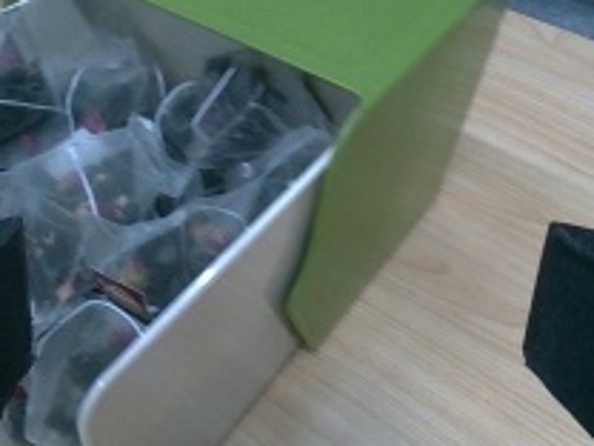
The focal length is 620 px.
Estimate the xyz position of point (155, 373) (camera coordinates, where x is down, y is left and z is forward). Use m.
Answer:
(0.035, 0.033, 0.142)

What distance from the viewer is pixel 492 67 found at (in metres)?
0.422

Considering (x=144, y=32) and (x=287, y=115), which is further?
(x=144, y=32)

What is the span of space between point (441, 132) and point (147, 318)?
14.9 centimetres

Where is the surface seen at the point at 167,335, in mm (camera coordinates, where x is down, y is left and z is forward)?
(25, 29, 136)

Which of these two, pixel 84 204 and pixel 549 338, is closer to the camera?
pixel 549 338

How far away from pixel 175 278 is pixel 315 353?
0.110 meters

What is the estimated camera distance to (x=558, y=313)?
92 millimetres

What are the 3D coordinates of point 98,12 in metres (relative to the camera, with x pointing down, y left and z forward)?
(-0.084, 0.080, 0.241)

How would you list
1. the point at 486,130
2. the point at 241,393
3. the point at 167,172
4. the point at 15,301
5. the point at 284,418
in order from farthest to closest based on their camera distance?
the point at 486,130 > the point at 284,418 > the point at 241,393 > the point at 167,172 > the point at 15,301

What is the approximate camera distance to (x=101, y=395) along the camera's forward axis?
123 millimetres

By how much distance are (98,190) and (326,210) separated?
71mm

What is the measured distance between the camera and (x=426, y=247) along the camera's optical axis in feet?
1.014

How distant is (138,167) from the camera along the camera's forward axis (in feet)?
0.634

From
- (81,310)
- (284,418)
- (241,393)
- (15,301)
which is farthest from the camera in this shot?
(284,418)

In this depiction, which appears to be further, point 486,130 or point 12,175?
point 486,130

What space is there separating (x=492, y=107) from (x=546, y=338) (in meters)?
0.320

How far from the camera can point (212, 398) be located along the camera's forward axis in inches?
7.58

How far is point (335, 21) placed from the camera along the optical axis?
0.661 ft

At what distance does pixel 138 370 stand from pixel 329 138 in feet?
0.294

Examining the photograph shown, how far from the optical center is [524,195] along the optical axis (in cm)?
34.1

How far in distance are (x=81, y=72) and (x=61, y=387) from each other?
109mm

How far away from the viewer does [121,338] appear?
0.165 metres
